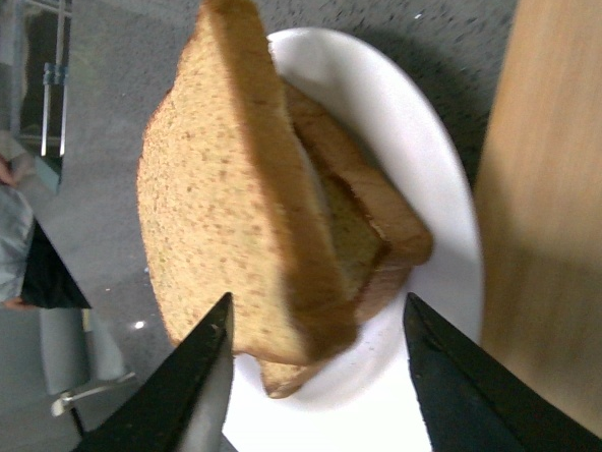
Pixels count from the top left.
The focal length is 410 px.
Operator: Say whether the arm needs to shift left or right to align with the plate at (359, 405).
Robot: Right.
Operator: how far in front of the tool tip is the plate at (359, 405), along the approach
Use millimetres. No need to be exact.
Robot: 15 mm.
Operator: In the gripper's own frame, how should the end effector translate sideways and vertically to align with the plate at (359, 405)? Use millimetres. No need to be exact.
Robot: Right by 22 mm, down by 63 mm.
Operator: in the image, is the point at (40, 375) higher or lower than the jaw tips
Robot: Lower.
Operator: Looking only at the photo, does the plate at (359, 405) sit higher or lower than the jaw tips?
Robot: Lower.
